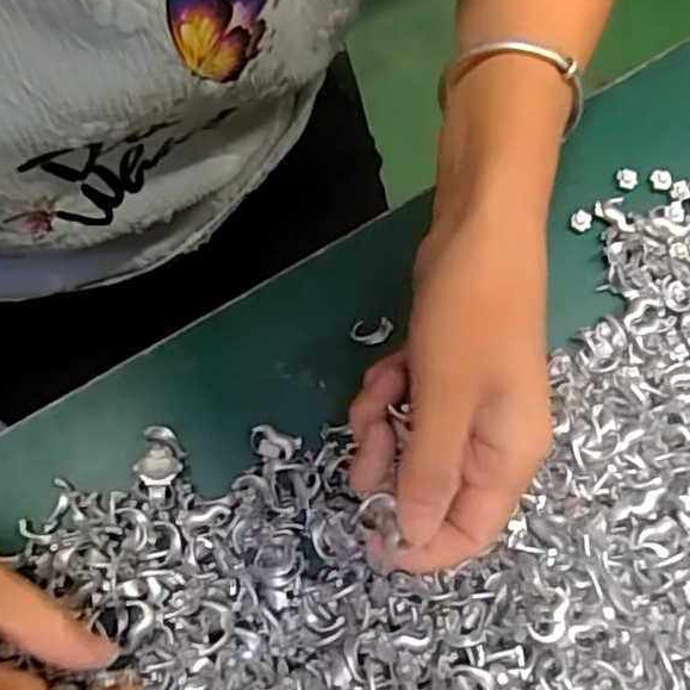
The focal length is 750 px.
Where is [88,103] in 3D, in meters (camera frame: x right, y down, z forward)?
(-0.082, -0.078, 0.242)

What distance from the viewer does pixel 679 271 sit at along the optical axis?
0.338m

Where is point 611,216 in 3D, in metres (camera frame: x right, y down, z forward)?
(0.124, -0.060, 0.342)

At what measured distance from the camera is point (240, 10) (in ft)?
0.800

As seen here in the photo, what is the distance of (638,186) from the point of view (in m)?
0.352

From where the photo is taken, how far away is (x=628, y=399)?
311 millimetres

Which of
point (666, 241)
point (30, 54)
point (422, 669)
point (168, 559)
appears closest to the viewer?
point (30, 54)

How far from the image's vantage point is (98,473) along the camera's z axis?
1.003 feet

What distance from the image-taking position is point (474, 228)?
241mm

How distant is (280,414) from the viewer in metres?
0.315

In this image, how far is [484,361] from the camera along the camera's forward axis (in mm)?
230

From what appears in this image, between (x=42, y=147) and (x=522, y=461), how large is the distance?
0.614 ft

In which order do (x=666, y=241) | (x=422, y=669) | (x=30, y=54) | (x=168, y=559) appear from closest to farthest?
1. (x=30, y=54)
2. (x=422, y=669)
3. (x=168, y=559)
4. (x=666, y=241)

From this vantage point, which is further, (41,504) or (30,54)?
(41,504)

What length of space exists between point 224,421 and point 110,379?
0.167 feet

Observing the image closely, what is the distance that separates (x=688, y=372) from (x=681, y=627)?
0.103 m

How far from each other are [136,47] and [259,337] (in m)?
0.129

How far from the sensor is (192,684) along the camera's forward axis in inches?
10.80

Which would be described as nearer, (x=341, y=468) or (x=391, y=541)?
(x=391, y=541)

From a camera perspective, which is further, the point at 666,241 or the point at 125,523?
the point at 666,241

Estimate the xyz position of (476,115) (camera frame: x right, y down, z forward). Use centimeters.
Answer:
(4.9, -8.6, 27.7)

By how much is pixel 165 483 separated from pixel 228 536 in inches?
1.29
